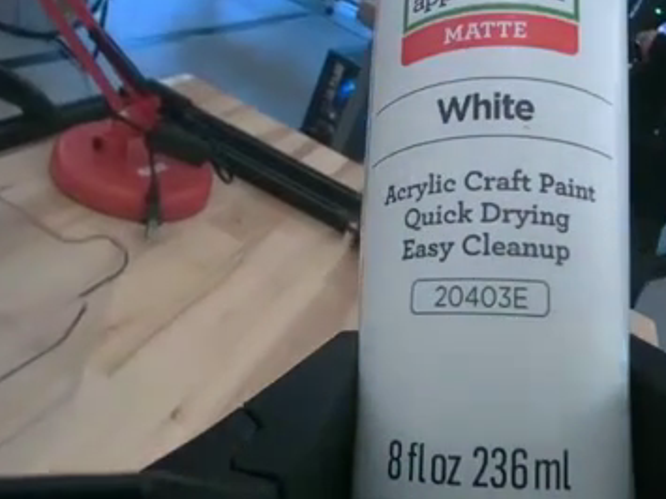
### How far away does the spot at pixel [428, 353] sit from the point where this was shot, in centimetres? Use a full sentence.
The picture puts the spot at pixel [428, 353] at a depth of 8.1 cm.

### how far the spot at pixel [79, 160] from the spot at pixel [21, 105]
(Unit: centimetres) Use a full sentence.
Taking depth into account, the spot at pixel [79, 160] and the spot at pixel [21, 105] are 10.3 cm apart.

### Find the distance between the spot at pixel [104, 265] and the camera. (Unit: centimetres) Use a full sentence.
The z-distance from the camera to the spot at pixel [104, 265] is 54.9 cm.

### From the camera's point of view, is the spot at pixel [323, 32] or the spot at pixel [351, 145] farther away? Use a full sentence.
Of the spot at pixel [351, 145] and the spot at pixel [323, 32], the more remote from the camera is the spot at pixel [323, 32].

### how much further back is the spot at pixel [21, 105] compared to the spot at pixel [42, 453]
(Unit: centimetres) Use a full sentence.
Compared with the spot at pixel [42, 453], the spot at pixel [21, 105] is farther from the lens by 26.3 cm.

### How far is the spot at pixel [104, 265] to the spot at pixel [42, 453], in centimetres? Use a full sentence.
The Euclidean distance from the spot at pixel [104, 265] to the spot at pixel [42, 453] measures 18.7 cm.

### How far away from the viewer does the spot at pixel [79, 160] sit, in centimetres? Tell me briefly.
The depth of the spot at pixel [79, 160] is 61.4 cm.

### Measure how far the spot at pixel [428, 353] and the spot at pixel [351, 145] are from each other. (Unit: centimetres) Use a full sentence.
Measured point to point, the spot at pixel [428, 353] and the spot at pixel [351, 145] are 207.0 cm apart.

